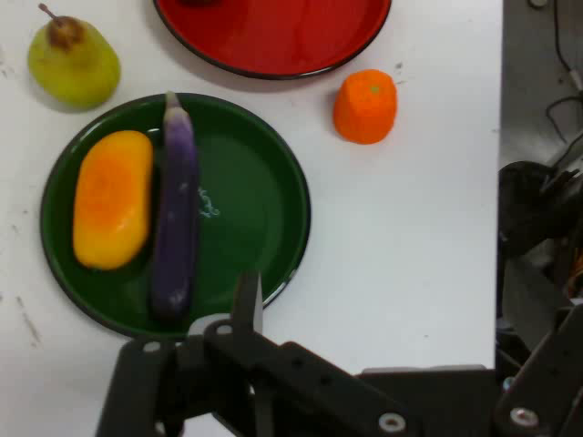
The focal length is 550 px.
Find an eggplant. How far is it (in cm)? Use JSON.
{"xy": [178, 209], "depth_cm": 44.6}
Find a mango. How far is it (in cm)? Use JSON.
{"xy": [112, 201], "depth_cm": 43.9}
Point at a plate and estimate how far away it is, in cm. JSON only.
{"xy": [250, 209], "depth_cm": 49.2}
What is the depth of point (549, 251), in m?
0.843
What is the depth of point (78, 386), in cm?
43.8
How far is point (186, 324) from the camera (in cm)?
44.2
